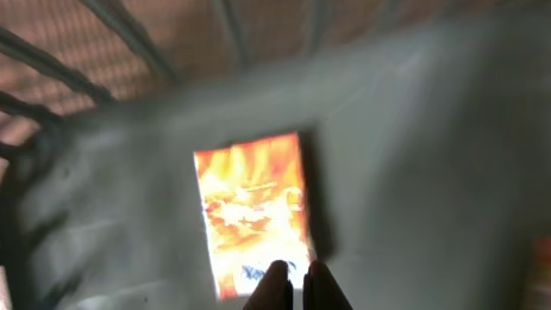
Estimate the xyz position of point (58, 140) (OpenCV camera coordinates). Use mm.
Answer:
(-122, -8, 222)

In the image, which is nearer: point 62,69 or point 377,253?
point 62,69

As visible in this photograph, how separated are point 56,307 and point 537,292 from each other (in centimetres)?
26.7

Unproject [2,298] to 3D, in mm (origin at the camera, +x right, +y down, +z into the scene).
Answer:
(-137, 72, 201)

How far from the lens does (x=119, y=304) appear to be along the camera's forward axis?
22.0 centimetres

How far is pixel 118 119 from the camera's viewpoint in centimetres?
22.2

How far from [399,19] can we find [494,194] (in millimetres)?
115

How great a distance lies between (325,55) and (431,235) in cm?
11.9

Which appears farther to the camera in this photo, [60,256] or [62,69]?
[60,256]

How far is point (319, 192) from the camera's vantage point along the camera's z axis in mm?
220

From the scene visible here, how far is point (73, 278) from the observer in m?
0.221

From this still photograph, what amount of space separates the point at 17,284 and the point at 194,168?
4.34 inches

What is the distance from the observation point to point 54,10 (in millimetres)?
123

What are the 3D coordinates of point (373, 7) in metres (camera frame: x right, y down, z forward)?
(0.045, -0.067, 0.173)

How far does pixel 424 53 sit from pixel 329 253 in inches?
5.08

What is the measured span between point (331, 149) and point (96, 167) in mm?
134

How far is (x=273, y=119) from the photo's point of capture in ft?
0.734

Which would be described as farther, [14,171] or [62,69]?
[14,171]

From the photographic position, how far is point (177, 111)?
223 mm

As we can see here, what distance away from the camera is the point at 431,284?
8.50 inches

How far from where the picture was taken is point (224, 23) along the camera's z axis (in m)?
0.156
